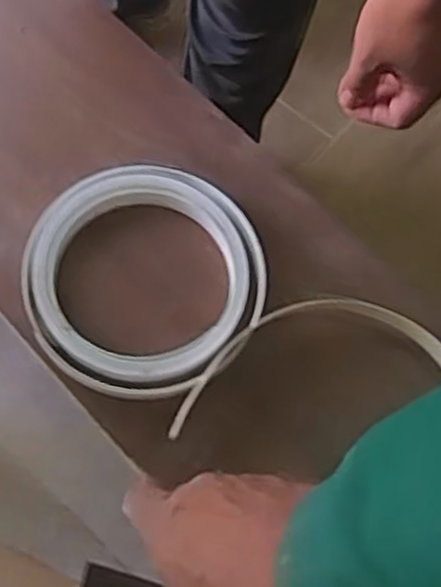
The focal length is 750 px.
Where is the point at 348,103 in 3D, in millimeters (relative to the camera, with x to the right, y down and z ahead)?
(96, -145, 571)

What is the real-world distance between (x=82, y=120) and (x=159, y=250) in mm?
136

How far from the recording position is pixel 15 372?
1.981 ft

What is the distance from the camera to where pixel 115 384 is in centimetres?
52.3

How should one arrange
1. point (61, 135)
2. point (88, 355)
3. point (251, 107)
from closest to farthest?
point (88, 355), point (61, 135), point (251, 107)

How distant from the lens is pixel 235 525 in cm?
34.4

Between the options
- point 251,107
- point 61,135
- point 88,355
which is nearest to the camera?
point 88,355

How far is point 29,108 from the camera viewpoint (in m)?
0.60

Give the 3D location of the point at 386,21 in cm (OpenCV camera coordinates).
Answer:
(10.8, -17.9, 49.3)

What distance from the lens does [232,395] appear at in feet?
1.76

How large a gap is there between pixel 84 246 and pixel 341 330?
0.20 meters

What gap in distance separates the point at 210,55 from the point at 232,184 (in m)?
0.19

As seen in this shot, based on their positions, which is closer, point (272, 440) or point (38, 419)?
point (272, 440)

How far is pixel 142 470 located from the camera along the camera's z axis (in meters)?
0.53

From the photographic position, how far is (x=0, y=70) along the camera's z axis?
0.61m

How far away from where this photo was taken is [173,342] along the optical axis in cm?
54.1

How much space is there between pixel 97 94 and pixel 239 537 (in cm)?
40.0

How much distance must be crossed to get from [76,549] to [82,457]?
0.218ft

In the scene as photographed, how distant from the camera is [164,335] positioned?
54.3 cm

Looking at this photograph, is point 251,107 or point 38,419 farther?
point 251,107

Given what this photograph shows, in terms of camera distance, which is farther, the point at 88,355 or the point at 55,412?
the point at 55,412

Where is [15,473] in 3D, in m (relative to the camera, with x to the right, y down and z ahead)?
(-0.160, 0.139, 0.578)

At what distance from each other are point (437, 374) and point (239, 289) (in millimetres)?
148
